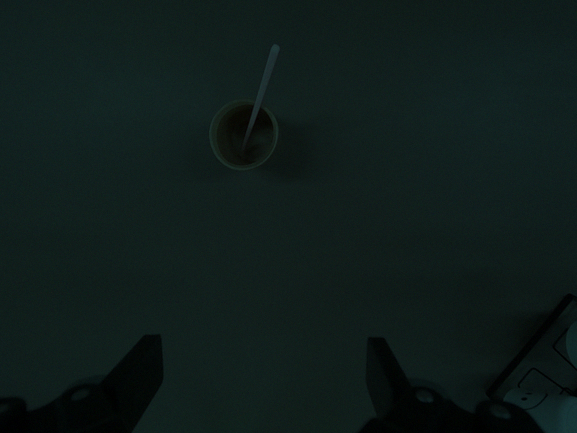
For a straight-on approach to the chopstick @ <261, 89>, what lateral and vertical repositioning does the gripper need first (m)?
0.018m left; 0.170m up
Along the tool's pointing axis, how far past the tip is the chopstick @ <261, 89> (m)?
approximately 0.226m
